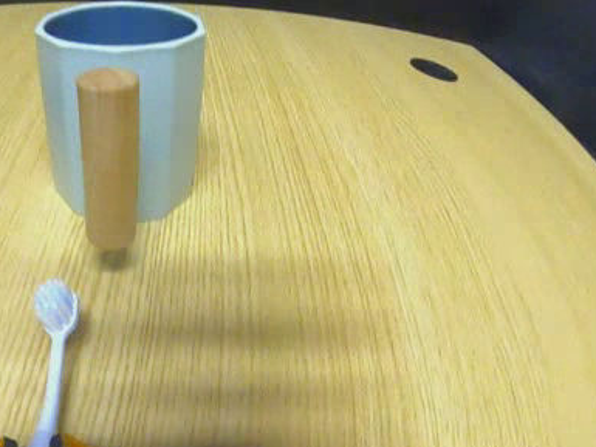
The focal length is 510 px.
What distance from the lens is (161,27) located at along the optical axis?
0.760 feet

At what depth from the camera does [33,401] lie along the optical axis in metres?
0.153

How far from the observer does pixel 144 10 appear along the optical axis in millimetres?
227

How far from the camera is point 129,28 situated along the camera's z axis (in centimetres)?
23.4

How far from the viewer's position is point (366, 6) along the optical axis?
56.4 centimetres
